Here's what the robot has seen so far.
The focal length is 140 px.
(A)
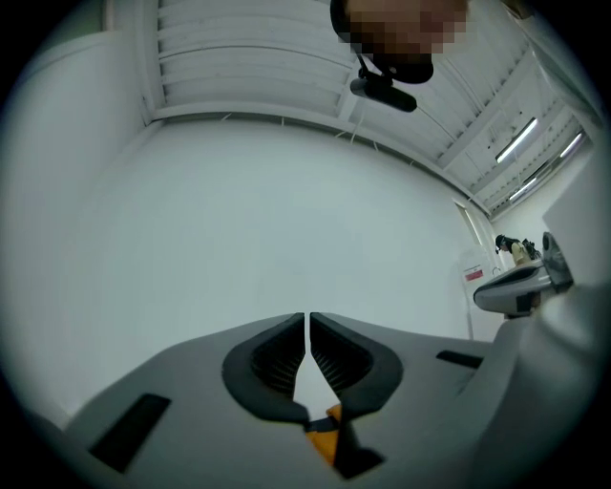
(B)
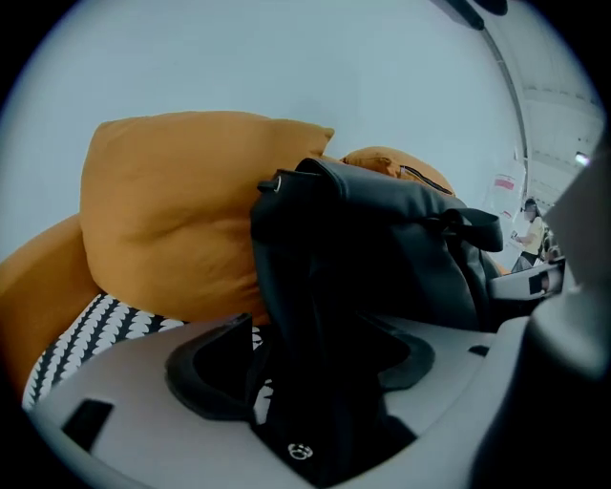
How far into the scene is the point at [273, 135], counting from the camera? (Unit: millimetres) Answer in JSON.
{"result_mm": 155}
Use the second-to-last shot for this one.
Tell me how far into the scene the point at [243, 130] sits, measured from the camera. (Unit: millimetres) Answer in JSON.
{"result_mm": 955}
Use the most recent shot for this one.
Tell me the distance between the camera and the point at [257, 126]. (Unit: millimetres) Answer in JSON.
{"result_mm": 146}
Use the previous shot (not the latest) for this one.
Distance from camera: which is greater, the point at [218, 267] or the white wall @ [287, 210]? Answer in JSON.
{"result": "white wall @ [287, 210]"}
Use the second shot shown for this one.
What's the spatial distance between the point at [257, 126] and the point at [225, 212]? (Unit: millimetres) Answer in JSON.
{"result_mm": 116}
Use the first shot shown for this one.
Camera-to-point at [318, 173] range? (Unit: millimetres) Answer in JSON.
{"result_mm": 909}
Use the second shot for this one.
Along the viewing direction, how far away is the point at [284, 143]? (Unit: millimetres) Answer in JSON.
{"result_mm": 163}
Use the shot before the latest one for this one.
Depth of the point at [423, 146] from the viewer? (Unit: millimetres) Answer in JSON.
{"result_mm": 1424}
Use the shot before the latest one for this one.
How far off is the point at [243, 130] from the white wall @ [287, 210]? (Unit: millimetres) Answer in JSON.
{"result_mm": 917}
